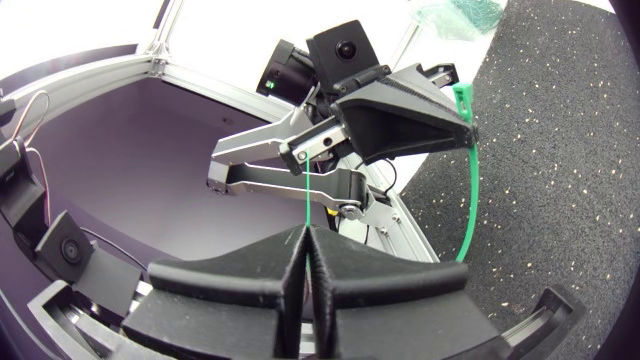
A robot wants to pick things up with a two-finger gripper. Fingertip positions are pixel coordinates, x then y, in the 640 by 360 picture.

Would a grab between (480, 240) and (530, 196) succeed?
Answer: No

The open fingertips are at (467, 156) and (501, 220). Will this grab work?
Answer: Yes

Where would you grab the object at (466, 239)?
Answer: [[464, 181], [502, 200]]

